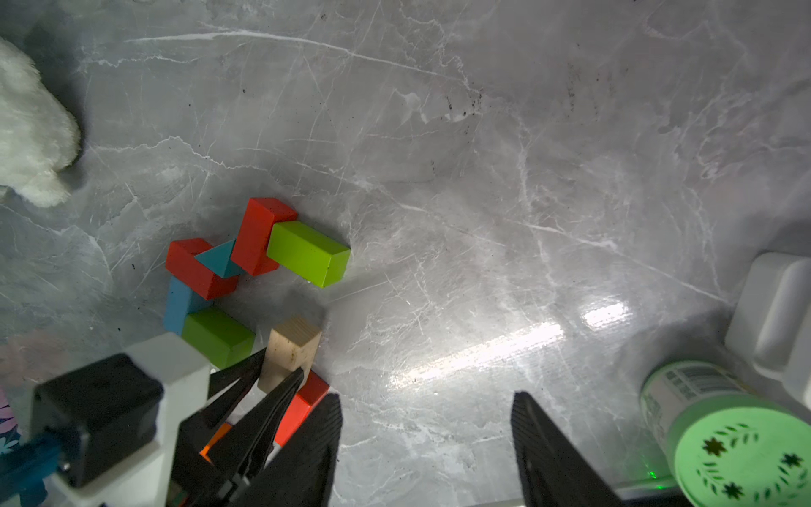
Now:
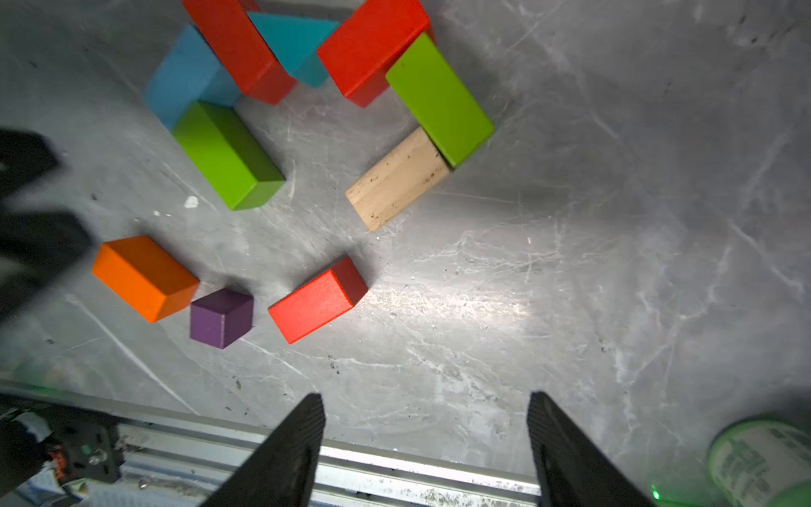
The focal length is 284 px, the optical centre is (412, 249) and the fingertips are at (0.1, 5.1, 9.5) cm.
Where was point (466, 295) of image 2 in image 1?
[390, 360]
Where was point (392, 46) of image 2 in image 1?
[263, 235]
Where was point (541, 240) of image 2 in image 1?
[415, 298]
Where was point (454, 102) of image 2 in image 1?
[304, 251]
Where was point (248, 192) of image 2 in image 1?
[227, 356]
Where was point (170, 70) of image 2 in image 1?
[171, 304]
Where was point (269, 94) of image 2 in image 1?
[223, 289]
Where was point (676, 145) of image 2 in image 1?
[460, 195]
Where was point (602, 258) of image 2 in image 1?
[461, 291]
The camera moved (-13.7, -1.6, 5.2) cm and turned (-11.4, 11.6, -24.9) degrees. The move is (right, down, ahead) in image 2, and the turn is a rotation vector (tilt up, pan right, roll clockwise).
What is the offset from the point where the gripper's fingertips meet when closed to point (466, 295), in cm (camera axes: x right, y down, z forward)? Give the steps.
Same point in image 1: (390, 360)
Lens distortion: small
Corrected for the turn = (390, 360) rotated by (11.4, -11.6, 24.9) degrees = (301, 273)
Shift in x = 301 - 466 = -165 px
Pixels from centre = 301 - 412 = -111 px
Depth = (focal length * move right - pixels from centre * move ahead) / shift = (284 * (-13.7) - (-111) * 5.2) / (-165) = (-3890.8 - (-577.2)) / (-165) = -3313.6 / (-165) = 20.1 cm
Right of the camera: about 3.8 cm
Down from the camera: about 3.0 cm
Offset = (right, down, depth) - fingertips = (3.8, 3.0, 20.1) - (0.1, 5.1, 9.5) = (3.7, -2.1, 10.6) cm
Between the fingers? no
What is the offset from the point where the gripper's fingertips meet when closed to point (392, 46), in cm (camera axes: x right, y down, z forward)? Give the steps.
Same point in image 1: (263, 235)
Lens distortion: small
Corrected for the turn = (263, 235) rotated by (11.4, -11.6, 24.9) degrees = (208, 83)
Shift in x = 208 - 392 = -184 px
Pixels from centre = 208 - 412 = -204 px
Depth = (focal length * move right - pixels from centre * move ahead) / shift = (284 * (-13.7) - (-204) * 5.2) / (-184) = (-3890.8 - (-1060.8)) / (-184) = -2830 / (-184) = 15.4 cm
Right of the camera: about -1.1 cm
Down from the camera: about -10.2 cm
Offset = (right, down, depth) - fingertips = (-1.1, -10.2, 15.4) - (0.1, 5.1, 9.5) = (-1.2, -15.3, 5.9) cm
Between the fingers? no
